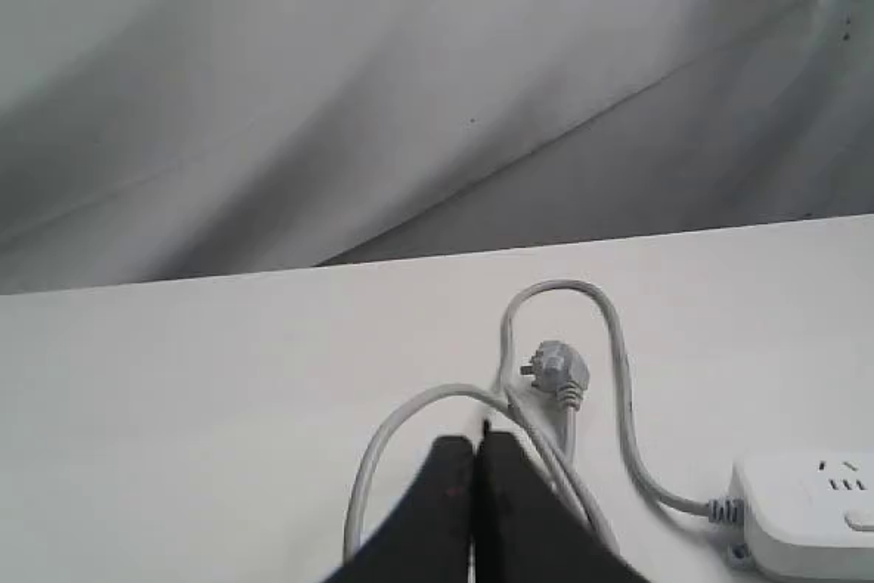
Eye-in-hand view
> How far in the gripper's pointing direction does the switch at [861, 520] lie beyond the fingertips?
about 17.9 centimeters
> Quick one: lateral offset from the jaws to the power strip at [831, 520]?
right: 16.3 centimeters
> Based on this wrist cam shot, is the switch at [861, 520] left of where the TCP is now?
no
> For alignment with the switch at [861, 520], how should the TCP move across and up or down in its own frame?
right: 17.5 centimeters; down: 12.9 centimeters
